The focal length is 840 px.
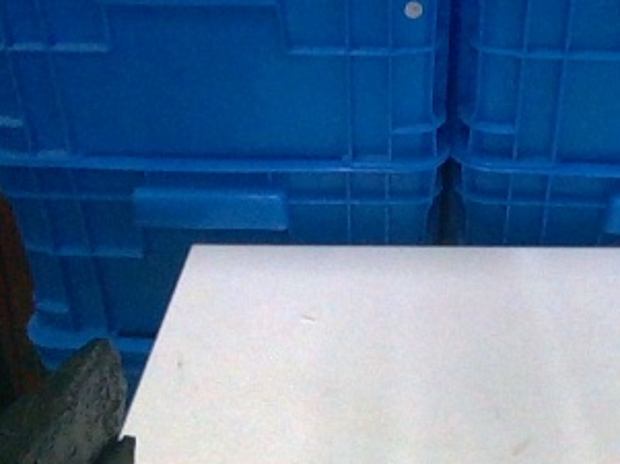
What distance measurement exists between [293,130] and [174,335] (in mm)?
147

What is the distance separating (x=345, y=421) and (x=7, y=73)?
0.30 metres

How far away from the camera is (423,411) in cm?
44.0

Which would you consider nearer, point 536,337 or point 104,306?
point 536,337

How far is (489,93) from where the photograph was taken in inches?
20.42

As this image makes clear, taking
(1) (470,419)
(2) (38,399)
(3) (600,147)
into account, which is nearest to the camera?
(2) (38,399)

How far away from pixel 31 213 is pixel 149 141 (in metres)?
0.11

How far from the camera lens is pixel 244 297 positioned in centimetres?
52.4

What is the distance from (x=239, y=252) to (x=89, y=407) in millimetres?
466

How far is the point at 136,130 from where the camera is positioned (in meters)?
0.55

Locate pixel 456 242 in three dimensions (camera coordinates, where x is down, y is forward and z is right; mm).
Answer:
(7, 600, 106)

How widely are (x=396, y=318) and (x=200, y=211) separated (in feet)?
0.50

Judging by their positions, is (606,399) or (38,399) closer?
(38,399)

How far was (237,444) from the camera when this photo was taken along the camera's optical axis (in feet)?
1.41

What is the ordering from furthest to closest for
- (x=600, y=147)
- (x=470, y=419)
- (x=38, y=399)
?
(x=600, y=147) → (x=470, y=419) → (x=38, y=399)

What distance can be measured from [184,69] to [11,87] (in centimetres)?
11.5

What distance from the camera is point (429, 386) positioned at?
0.45 m

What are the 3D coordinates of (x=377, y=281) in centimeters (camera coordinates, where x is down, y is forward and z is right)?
(3.1, 53.0, 4.3)

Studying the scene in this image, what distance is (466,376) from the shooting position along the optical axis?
458mm

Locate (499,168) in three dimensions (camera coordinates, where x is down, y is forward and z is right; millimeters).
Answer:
(-42, 536, 124)

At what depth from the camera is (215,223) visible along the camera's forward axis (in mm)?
567

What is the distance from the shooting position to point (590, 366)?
45.9 centimetres
